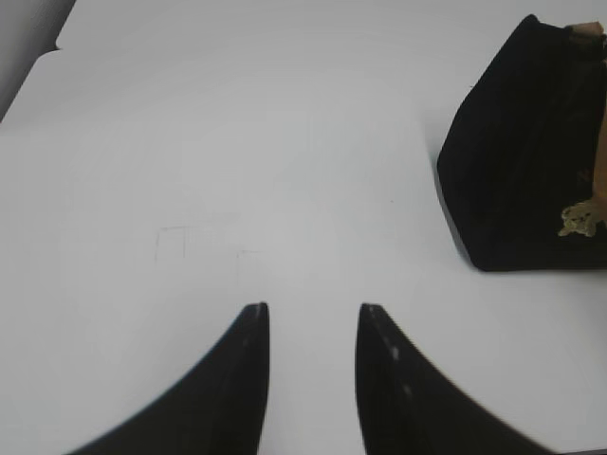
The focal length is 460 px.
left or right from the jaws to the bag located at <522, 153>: Right.
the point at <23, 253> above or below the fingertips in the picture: Above.
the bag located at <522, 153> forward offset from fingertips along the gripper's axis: 17.6 cm.
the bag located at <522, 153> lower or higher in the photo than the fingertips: Higher.
